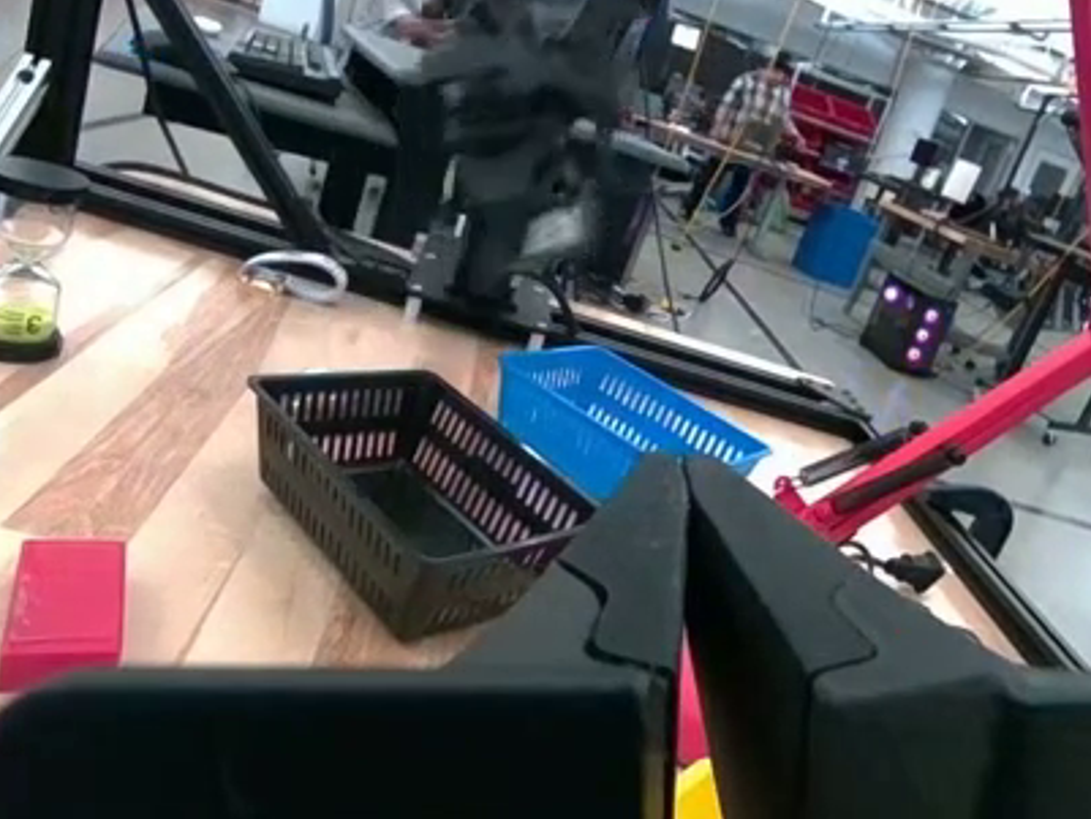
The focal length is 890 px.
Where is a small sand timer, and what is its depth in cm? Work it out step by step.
Pixel: (36, 186)
Opposite edges: (12, 359), (40, 163)
Size in the image = √((40 − 12)² + (359 − 163)²) = 198 px
Physical size ≈ 10.4 cm
Depth = focal length × physical size / size in the image = 890 × 10.4 / 198 = 46.7 cm
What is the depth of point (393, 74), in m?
1.155
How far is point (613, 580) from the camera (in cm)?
7.1
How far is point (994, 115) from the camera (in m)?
4.822
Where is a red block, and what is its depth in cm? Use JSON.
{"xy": [66, 602], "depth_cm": 30.4}
